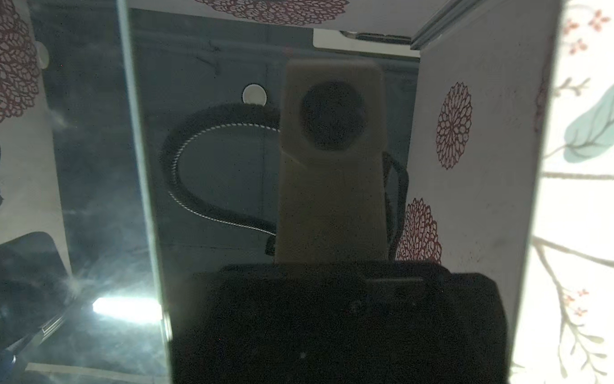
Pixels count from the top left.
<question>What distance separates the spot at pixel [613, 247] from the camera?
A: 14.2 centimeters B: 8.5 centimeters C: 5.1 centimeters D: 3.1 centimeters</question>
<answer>B</answer>
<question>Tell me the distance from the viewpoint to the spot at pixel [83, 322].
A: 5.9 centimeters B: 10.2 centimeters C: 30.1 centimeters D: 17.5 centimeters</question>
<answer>B</answer>
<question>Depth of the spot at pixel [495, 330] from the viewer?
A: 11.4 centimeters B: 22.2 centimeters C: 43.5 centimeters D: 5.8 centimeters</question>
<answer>D</answer>
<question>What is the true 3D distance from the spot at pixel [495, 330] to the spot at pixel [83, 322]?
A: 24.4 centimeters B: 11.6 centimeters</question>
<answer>B</answer>
